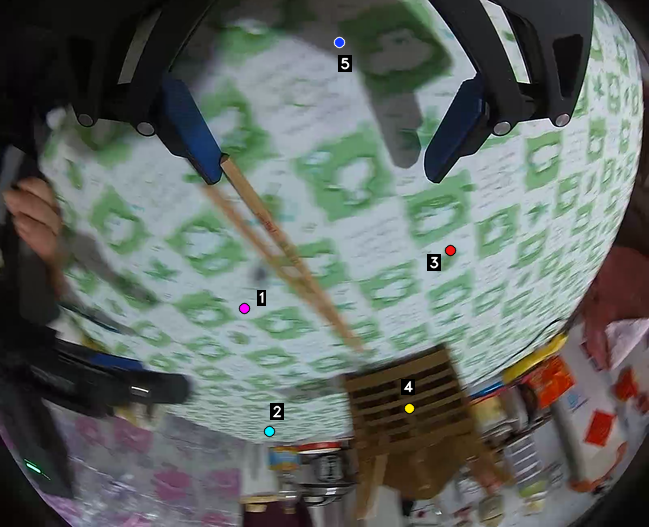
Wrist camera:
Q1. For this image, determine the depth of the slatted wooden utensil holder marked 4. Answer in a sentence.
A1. By my estimate, the slatted wooden utensil holder marked 4 is 229 mm from the camera.

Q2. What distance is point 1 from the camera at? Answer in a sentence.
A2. The distance between the lens and point 1 is 181 mm.

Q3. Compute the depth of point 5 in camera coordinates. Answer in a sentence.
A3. The estimated depth of point 5 from the camera is 77 mm.

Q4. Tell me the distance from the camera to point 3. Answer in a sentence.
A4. The distance between the lens and point 3 is 162 mm.

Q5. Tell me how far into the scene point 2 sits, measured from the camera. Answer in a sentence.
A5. From the viewpoint of this photo, point 2 is 506 mm away.

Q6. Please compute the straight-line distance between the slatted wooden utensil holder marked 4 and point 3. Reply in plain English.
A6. Straight-line distance, the slatted wooden utensil holder marked 4 to point 3: 191 mm.

